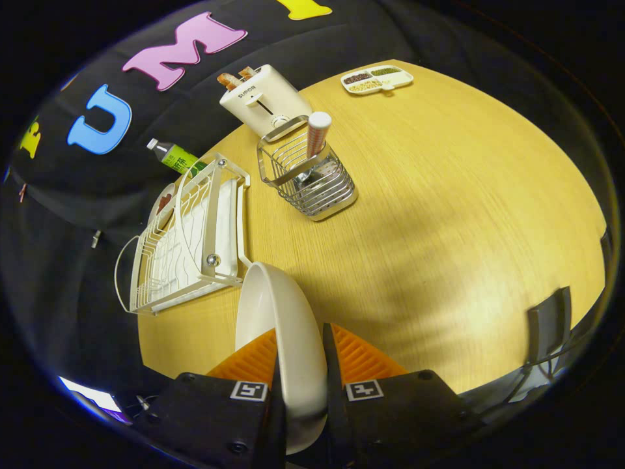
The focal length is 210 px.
1. How far is pixel 206,246 from me, looking through this camera?
8.9 in
2. Distance to pixel 181,164 exceeds distance to pixel 483,197 by how much?
10.3 in
3. which one closer to camera, pixel 319,136 or pixel 408,330?
pixel 319,136
